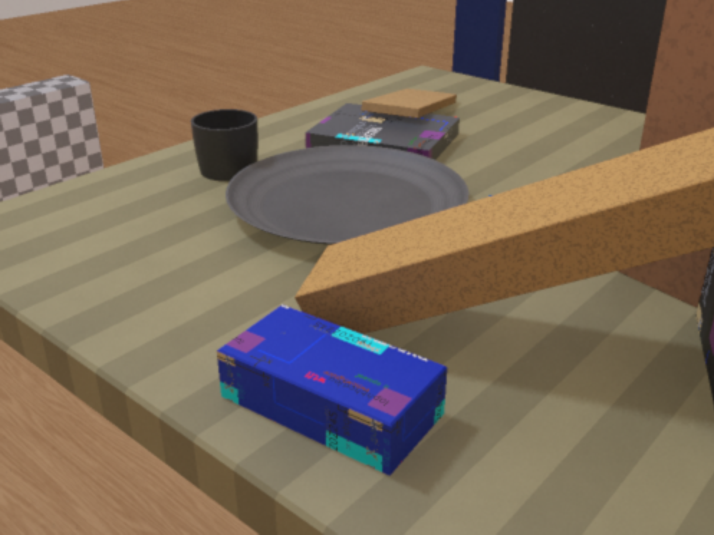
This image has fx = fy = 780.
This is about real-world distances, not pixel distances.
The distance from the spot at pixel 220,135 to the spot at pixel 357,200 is 10.3 cm.
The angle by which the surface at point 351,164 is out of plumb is 70°.
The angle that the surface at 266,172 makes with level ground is 26°.
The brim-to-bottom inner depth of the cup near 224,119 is 3.1 cm.
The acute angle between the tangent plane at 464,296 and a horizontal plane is 90°.
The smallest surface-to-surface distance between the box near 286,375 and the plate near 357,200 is 8.5 cm.
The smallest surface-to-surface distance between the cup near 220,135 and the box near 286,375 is 20.6 cm.
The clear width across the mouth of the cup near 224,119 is 4.2 cm.
